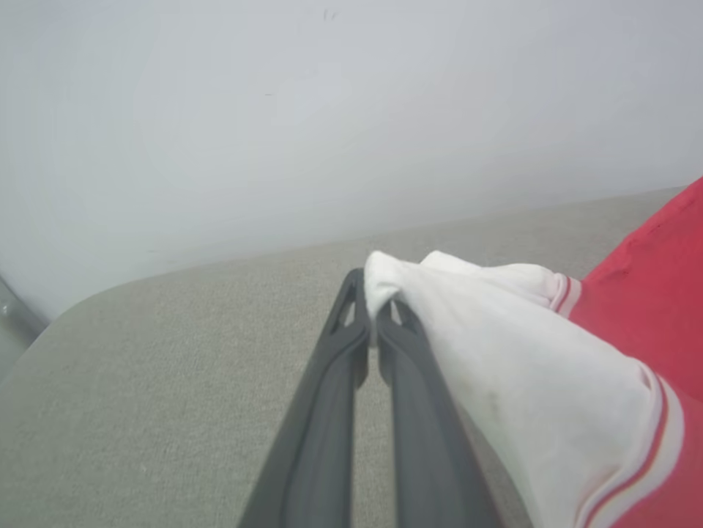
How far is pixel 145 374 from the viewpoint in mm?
336

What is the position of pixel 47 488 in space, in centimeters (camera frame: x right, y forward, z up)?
(-21.4, 26.5, -15.9)

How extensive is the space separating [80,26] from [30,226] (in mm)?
352

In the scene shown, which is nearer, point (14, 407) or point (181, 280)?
point (14, 407)

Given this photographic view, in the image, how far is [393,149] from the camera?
60.0cm

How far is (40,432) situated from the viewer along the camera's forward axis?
30.8 centimetres

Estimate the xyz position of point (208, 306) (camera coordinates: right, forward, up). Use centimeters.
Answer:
(-15.3, 40.5, -4.5)

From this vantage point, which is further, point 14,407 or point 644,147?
point 644,147

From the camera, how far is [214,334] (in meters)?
0.361

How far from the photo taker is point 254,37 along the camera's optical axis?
0.496 m

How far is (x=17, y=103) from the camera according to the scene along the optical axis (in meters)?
0.525

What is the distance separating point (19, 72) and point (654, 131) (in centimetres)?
103.8

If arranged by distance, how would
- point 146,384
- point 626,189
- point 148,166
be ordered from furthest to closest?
point 626,189 > point 148,166 > point 146,384

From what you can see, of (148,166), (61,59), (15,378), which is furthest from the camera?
(148,166)

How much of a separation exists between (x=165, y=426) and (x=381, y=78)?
1.676 ft

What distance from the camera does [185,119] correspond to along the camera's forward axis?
1.825ft

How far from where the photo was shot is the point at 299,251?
0.480 m

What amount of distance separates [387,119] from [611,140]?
43.2 centimetres

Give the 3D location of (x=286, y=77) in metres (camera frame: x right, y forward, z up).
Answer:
(-0.094, 0.528, 0.275)

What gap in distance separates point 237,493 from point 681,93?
0.876 metres

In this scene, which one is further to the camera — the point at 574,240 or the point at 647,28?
the point at 647,28

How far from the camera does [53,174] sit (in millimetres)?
590

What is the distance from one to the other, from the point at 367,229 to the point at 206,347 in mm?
401
